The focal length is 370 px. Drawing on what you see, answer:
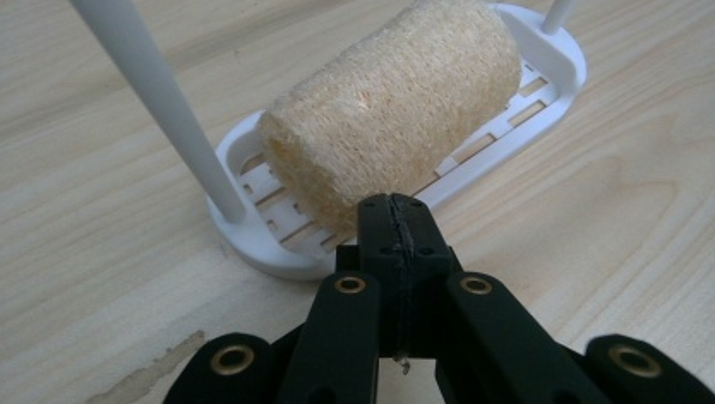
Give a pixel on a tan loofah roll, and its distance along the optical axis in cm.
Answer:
(396, 103), 10.6 cm

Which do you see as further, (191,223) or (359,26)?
(359,26)

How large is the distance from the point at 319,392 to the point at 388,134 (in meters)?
0.07

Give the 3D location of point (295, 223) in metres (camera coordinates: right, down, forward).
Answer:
(-0.022, 0.008, 0.136)

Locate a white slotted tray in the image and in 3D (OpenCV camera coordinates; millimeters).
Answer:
[542, 100], at (82, -45, 165)

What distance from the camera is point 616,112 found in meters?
0.17

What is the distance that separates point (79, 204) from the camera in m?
0.14

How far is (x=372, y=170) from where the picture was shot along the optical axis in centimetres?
10.5

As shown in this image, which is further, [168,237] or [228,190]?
[168,237]

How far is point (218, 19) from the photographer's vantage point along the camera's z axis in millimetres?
184

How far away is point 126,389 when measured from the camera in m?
0.11

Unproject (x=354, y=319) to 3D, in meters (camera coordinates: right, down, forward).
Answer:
(-0.001, 0.019, 0.062)

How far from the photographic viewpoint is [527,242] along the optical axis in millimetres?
138

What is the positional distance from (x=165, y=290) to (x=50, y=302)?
0.04m

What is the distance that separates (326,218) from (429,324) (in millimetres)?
53

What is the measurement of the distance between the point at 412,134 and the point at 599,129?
0.10m

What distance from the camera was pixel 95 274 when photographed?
127mm

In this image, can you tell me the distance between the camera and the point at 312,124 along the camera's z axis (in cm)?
10.0

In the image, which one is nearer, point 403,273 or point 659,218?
point 403,273
